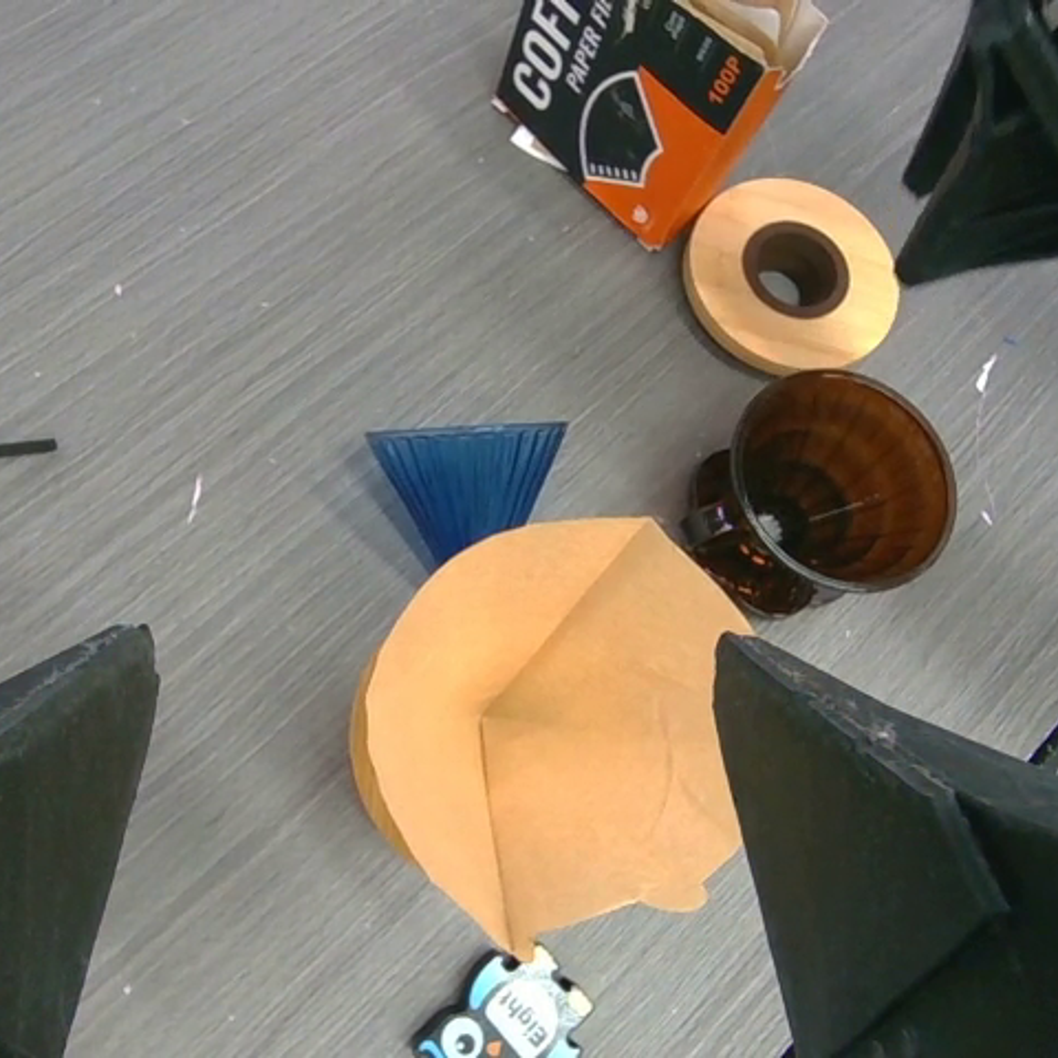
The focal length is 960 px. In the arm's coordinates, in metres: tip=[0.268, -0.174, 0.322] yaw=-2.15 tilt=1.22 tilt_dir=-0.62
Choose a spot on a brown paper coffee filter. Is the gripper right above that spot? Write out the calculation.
Brown paper coffee filter: at (534, 743)
Where the gripper would land: (394, 737)
Offset right in the picture ≈ 0.047 m
Offset up in the picture ≈ 0.007 m
Picture right, in the arm's axes = (cos(yaw), sin(yaw)) = (cos(-2.15), sin(-2.15)) = (-0.547, -0.837)
Picture up, in the arm's axes = (-sin(yaw), cos(yaw)) = (0.837, -0.547)
Move = offset right × picture right + offset up × picture up = 0.047 × (-0.547, -0.837) + 0.007 × (0.837, -0.547) = (-0.020, -0.043) m
Goal = tip + move = (0.268, -0.174) + (-0.020, -0.043) = (0.248, -0.217) m
Distance to move = √((-0.020)² + (-0.043)²) = 0.047 m
Lined up (within 0.02 m)? 0.047 ≥ 0.02, so no
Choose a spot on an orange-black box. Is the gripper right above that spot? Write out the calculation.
Orange-black box: at (644, 82)
Where the gripper would land: (394, 737)
Offset right in the picture ≈ 0.123 m
Offset up in the picture ≈ 0.334 m
Picture right, in the arm's axes = (cos(yaw), sin(yaw)) = (cos(-2.15), sin(-2.15)) = (-0.547, -0.837)
Picture up, in the arm's axes = (-sin(yaw), cos(yaw)) = (0.837, -0.547)
Move = offset right × picture right + offset up × picture up = 0.123 × (-0.547, -0.837) + 0.334 × (0.837, -0.547) = (0.212, -0.286) m
Goal = tip + move = (0.268, -0.174) + (0.212, -0.286) = (0.480, -0.460) m
Distance to move = √(0.212² + (-0.286)²) = 0.356 m
Lined up (within 0.02 m)? 0.356 ≥ 0.02, so no
